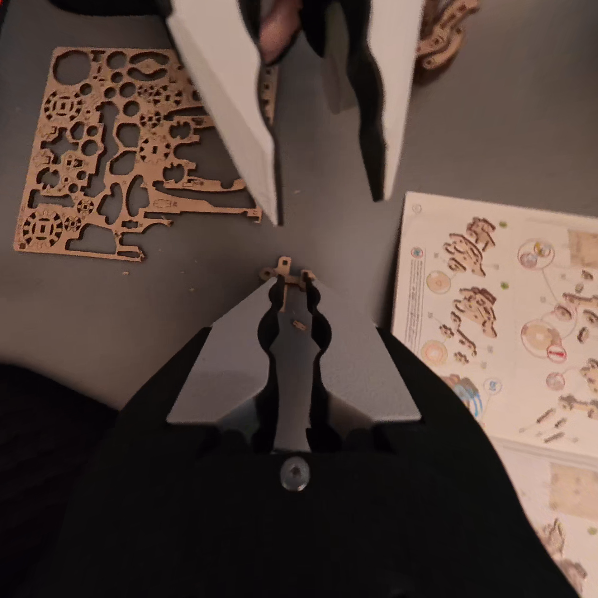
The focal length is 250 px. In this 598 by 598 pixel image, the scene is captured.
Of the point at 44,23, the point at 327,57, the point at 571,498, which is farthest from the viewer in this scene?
the point at 44,23

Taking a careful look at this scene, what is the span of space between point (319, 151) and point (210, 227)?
0.10 meters

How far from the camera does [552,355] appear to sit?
14.6 centimetres

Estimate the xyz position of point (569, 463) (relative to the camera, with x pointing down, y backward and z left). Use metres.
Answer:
(0.098, -0.150, -0.162)

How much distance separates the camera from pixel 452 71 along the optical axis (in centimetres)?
18.3

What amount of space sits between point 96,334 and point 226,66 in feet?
0.60

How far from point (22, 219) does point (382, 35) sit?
25.4 centimetres

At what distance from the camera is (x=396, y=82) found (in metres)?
0.09

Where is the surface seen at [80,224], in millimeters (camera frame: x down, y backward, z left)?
(-54, -182, 159)

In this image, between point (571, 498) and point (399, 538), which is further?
point (571, 498)

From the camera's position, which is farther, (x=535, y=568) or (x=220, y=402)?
(x=220, y=402)

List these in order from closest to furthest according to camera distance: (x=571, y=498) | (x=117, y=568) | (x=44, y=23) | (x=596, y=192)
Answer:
(x=117, y=568) → (x=571, y=498) → (x=596, y=192) → (x=44, y=23)

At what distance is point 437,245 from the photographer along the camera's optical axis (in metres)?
0.17

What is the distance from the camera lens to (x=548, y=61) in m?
0.18

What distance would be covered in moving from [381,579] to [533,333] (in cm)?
17.0

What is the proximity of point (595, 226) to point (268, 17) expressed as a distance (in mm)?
231

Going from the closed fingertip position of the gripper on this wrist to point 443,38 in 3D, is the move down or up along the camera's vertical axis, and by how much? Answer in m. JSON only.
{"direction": "up", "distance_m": 0.146}

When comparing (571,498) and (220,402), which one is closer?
(220,402)

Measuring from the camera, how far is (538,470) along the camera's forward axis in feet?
0.49

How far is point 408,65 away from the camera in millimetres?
88

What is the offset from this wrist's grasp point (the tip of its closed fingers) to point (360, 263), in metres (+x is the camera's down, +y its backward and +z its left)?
(-0.011, -0.019, -0.044)

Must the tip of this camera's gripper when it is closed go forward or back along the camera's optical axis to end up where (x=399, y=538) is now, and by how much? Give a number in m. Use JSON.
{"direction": "back", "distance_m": 0.111}

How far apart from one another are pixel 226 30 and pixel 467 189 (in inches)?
6.68

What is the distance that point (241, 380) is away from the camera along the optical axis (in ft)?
0.24

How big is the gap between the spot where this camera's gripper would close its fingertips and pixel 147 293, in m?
0.11

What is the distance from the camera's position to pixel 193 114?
19.0 cm

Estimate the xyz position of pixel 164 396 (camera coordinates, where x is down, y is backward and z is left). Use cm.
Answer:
(2.7, -7.0, 3.7)
